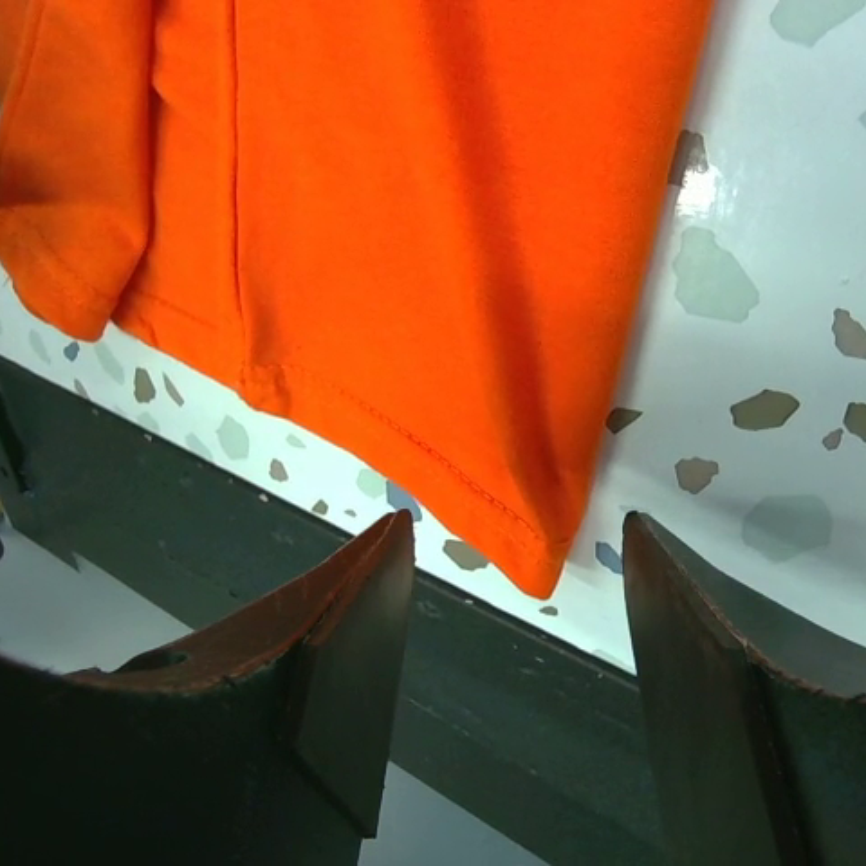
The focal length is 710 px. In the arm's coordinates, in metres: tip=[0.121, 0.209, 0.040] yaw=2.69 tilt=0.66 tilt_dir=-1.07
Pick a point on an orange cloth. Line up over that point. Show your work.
Orange cloth: pixel (377, 211)
Going straight down, the gripper lands at: (575, 475)
Gap right in the picture ≈ -0.051 m
Gap up in the picture ≈ 0.055 m
Picture right, in the arm's axes = (cos(yaw), sin(yaw)) = (cos(2.69), sin(2.69)) = (-0.900, 0.436)
Picture up, in the arm's axes = (-sin(yaw), cos(yaw)) = (-0.436, -0.900)
Move = gap right × picture right + gap up × picture up = -0.051 × (-0.900, 0.436) + 0.055 × (-0.436, -0.900) = (0.022, -0.072) m
Target = tip + move = (0.121, 0.209) + (0.022, -0.072) = (0.143, 0.137) m
Distance to move = √(0.022² + (-0.072)²) = 0.075 m
Lined up before the move (within 0.02 m)? 0.075 ≥ 0.02, so no
